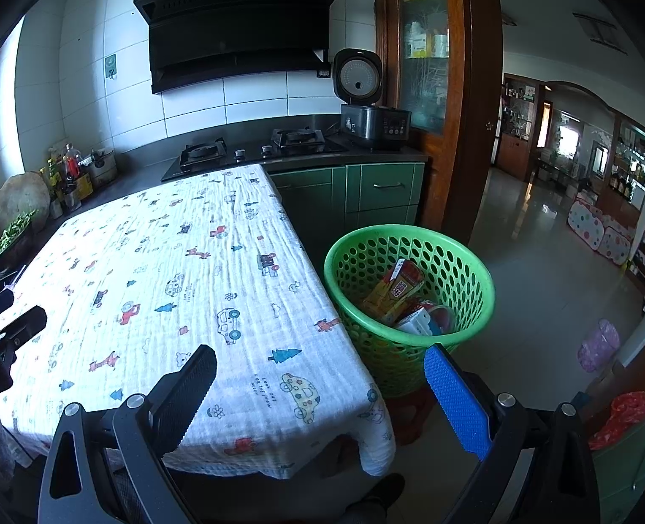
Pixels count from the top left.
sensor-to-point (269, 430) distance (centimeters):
17.8
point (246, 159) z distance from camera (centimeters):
91.2
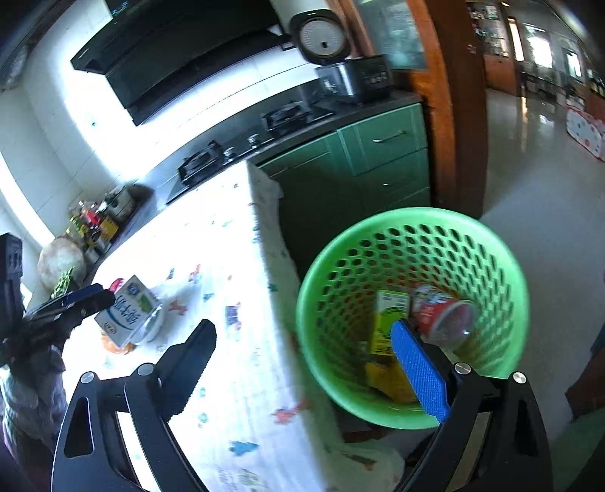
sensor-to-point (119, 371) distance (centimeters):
27.8
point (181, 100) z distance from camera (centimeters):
87.6
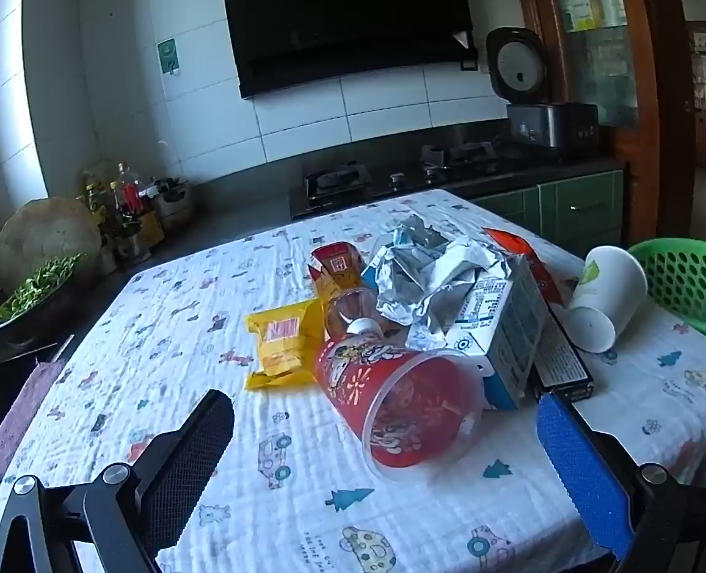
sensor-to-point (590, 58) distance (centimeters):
102.2
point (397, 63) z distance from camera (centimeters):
119.7
